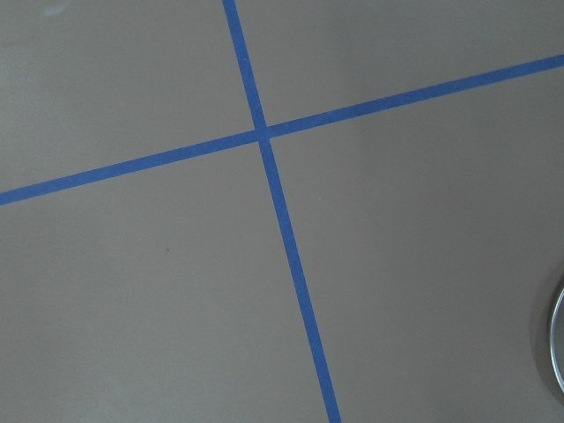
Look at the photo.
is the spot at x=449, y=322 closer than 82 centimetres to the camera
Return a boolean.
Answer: True
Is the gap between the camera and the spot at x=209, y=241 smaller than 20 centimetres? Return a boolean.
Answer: False
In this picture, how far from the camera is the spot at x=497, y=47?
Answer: Around 34.8 centimetres.
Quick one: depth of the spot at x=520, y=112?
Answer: Around 34.9 centimetres.
